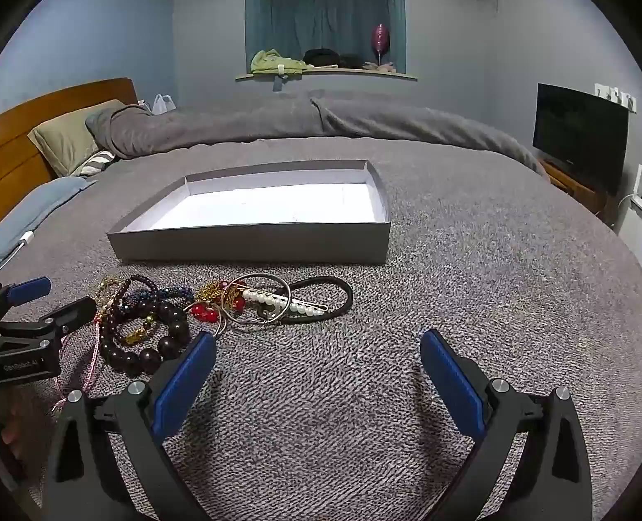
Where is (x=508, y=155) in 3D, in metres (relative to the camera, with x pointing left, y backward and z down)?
(-0.618, -0.614, -0.347)

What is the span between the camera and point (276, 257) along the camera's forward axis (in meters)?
0.20

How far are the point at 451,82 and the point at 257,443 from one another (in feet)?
8.78

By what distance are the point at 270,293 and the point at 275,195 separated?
199mm

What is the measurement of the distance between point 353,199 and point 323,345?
8.28 inches

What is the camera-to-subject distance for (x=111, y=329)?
13.6cm

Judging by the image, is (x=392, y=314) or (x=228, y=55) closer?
(x=392, y=314)

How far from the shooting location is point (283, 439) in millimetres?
96

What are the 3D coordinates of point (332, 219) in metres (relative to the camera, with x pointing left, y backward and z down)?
(-0.013, -0.264, -0.043)

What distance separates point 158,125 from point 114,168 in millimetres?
272

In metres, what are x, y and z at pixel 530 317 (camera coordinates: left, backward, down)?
(-0.156, -0.138, 0.041)

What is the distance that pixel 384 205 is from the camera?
0.23 metres

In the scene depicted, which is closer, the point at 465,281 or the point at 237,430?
the point at 237,430

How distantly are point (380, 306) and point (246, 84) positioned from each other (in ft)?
7.97

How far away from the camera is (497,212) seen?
0.28 meters

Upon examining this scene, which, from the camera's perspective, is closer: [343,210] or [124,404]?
[124,404]

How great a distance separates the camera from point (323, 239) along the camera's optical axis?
19.1cm

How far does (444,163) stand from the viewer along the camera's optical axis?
0.47 meters

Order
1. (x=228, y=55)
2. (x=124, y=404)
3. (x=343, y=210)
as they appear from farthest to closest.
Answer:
1. (x=228, y=55)
2. (x=343, y=210)
3. (x=124, y=404)

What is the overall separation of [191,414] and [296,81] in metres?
2.42

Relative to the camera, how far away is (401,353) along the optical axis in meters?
0.13

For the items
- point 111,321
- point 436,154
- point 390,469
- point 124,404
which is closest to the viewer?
point 124,404

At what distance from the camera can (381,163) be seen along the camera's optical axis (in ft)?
1.47
